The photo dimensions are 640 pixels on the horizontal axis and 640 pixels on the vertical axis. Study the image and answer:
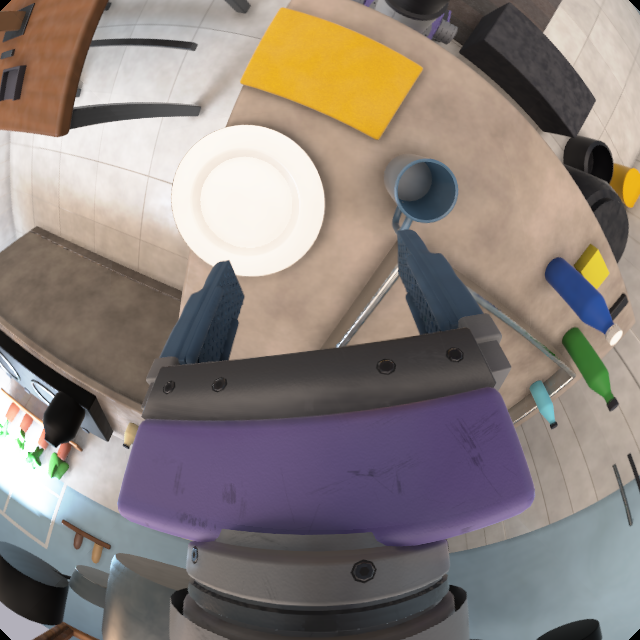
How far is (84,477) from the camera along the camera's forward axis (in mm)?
1163

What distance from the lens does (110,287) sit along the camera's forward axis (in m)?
1.306

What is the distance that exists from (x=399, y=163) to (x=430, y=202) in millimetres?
80

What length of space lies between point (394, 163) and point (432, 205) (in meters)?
0.079

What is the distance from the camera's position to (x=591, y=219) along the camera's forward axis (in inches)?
12.87

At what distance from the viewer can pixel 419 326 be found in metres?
0.114

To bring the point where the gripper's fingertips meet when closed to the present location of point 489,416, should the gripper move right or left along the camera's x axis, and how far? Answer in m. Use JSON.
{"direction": "right", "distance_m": 0.038}

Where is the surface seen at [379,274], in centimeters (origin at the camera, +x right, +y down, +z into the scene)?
(10.1, -7.7, 44.2)

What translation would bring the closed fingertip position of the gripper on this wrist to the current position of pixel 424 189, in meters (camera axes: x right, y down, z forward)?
(0.164, -0.169, 0.208)

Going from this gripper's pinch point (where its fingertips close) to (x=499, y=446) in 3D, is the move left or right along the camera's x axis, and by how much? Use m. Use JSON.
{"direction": "right", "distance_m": 0.038}

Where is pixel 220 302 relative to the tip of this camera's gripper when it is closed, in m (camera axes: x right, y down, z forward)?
(-0.047, 0.023, -0.022)

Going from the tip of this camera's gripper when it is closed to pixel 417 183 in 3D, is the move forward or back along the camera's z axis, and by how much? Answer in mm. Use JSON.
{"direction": "forward", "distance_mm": 203}

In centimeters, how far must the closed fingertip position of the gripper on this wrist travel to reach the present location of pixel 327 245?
30.4

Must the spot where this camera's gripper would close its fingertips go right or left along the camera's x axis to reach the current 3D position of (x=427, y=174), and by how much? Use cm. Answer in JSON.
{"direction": "right", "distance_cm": 16.5}

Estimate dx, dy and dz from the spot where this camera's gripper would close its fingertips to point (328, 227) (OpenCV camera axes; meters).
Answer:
(0.017, -0.119, 0.268)

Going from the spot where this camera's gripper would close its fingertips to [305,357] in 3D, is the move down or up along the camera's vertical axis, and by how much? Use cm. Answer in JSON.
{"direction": "down", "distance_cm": 4.1}

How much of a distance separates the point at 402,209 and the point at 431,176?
0.116 meters

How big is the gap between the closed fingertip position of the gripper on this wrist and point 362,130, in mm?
284

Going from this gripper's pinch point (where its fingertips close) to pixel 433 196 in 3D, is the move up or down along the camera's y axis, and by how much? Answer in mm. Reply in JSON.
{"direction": "up", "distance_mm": 149}

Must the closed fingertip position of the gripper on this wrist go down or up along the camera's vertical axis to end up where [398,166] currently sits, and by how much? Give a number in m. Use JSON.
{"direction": "up", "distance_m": 0.160}
